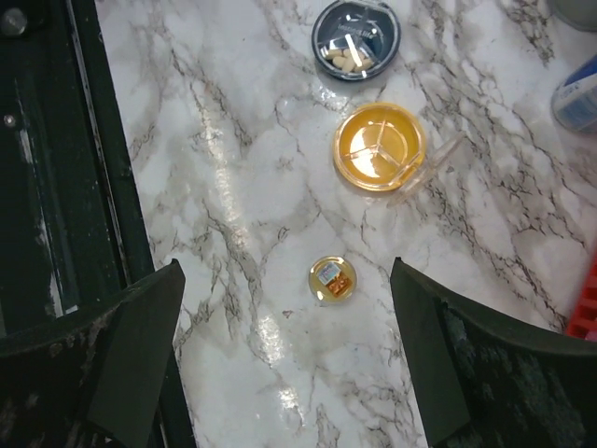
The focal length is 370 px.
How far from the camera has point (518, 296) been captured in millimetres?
291

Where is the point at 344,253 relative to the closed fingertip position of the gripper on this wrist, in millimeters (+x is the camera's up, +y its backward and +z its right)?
(-4, -163, 43)

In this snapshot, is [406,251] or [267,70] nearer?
[406,251]

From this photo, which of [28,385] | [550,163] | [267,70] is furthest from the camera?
[267,70]

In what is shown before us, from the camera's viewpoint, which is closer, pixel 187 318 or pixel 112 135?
pixel 187 318

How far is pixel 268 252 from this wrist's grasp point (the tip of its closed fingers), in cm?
17.4

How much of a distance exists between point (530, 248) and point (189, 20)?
0.37 metres

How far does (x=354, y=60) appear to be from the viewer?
0.31 metres

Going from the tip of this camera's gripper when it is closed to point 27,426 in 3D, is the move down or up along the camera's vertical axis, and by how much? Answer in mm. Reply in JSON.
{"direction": "down", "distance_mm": 17}

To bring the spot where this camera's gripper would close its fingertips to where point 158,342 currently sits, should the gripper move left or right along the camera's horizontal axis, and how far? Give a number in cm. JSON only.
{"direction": "left", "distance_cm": 4.2}

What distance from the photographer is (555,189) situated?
294 mm

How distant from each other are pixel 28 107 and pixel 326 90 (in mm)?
299

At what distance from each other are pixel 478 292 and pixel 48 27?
1.582 feet

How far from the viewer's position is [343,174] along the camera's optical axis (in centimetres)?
30.2

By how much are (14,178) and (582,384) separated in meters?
0.45

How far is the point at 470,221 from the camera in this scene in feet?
0.99

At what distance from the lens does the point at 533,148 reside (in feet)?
0.98

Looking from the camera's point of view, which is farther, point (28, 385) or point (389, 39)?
point (389, 39)

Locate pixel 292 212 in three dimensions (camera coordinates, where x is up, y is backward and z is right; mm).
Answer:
(12, -321, -7)

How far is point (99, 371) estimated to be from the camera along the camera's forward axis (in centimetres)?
8.7

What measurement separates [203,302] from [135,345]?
0.23 meters

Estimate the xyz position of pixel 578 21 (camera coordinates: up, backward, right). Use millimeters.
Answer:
(167, -297, 227)

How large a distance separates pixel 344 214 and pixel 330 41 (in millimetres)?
150

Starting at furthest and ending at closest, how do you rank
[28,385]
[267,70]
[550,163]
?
[267,70] > [550,163] > [28,385]

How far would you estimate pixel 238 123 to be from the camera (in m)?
0.34

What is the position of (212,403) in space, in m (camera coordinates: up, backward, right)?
(-0.154, -0.316, -0.077)

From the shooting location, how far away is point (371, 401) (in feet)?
0.98
